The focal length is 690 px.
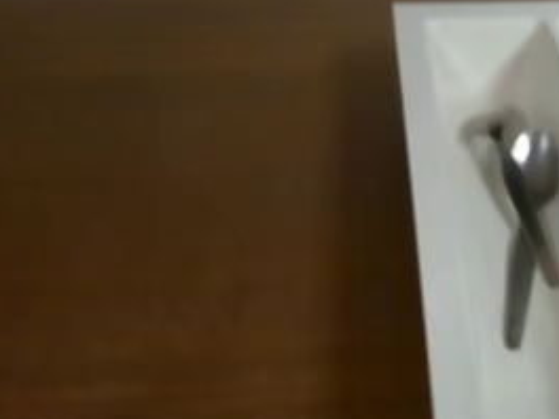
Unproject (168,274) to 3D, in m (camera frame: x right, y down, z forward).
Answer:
(-0.052, 0.031, 0.343)

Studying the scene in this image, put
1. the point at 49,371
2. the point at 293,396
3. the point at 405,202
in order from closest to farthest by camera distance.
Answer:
the point at 293,396, the point at 49,371, the point at 405,202

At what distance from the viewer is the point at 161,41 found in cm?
51.5

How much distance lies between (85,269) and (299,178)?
0.391 ft

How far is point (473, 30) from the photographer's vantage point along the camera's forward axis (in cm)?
40.3

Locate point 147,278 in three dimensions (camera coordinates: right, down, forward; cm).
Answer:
(-6.2, 3.3, 34.4)

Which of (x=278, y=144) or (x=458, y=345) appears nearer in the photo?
(x=458, y=345)

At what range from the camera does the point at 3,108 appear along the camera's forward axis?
0.47 meters

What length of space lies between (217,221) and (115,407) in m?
0.11

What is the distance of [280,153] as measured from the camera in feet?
1.32

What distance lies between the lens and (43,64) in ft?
1.66

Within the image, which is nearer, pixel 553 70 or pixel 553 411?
pixel 553 411

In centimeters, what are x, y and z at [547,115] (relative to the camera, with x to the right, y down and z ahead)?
(15.0, -5.3, 36.8)

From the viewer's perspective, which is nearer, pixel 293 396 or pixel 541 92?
pixel 293 396

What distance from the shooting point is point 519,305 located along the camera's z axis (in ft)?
0.97

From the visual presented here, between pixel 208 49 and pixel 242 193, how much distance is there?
0.16 metres

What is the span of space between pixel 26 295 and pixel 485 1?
1.268 ft

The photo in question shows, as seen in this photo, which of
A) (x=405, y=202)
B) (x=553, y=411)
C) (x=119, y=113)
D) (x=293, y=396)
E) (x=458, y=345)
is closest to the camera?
(x=458, y=345)

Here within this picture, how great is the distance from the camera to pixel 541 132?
351mm

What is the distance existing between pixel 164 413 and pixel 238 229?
4.20 inches

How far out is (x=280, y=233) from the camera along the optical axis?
13.98 inches

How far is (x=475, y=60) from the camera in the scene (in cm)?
41.3

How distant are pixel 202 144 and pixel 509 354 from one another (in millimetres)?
221
